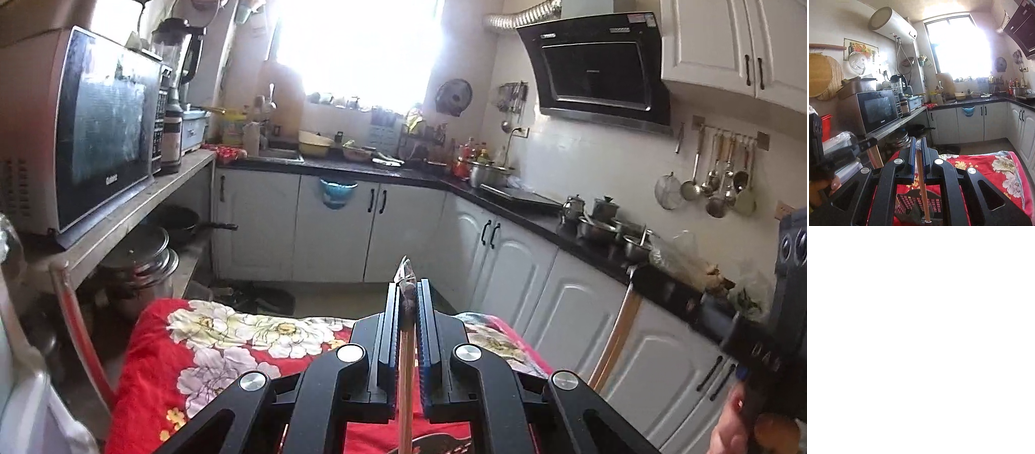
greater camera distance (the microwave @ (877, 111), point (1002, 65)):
point (1002, 65)
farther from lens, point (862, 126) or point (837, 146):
point (862, 126)
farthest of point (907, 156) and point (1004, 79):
point (1004, 79)
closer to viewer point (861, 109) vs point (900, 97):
point (861, 109)
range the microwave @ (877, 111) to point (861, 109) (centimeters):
15
